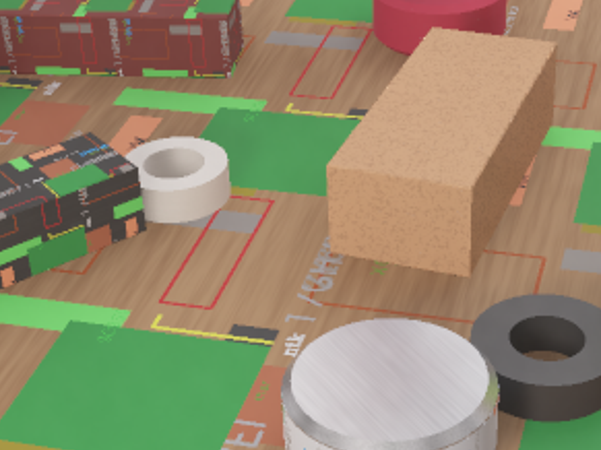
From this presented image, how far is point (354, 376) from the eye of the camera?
0.55 meters

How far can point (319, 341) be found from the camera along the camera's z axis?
56.7 cm

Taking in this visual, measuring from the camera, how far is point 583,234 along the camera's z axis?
2.259 feet

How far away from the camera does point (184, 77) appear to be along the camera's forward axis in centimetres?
85.6

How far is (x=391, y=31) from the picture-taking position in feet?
2.83

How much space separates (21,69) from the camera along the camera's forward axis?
869 millimetres
